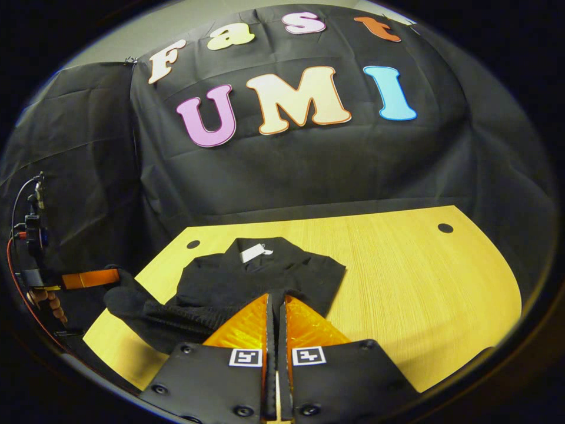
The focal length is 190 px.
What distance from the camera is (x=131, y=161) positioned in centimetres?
78.8

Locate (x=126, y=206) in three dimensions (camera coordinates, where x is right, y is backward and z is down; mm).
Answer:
(-822, -788, -57)

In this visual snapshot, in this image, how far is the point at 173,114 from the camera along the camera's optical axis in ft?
2.395

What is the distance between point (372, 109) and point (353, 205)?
0.474 m

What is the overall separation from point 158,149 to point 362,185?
3.360ft

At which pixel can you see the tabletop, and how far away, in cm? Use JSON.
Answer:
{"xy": [427, 282], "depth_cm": 27.4}

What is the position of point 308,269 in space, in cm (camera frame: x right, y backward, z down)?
(5.8, -40.8, 14.2)

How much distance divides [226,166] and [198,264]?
1.727 feet

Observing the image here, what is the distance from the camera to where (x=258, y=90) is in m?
0.644

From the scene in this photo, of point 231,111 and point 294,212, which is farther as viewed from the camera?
point 294,212

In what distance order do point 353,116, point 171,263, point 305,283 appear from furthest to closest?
point 353,116 → point 171,263 → point 305,283

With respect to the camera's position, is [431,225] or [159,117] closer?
[431,225]

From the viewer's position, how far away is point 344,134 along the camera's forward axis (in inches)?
26.57

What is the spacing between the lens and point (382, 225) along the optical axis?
519 mm

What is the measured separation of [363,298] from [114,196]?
44.97 inches

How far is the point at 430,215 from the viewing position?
50.0cm

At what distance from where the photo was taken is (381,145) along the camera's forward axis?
0.659 m

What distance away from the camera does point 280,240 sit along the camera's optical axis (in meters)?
0.553
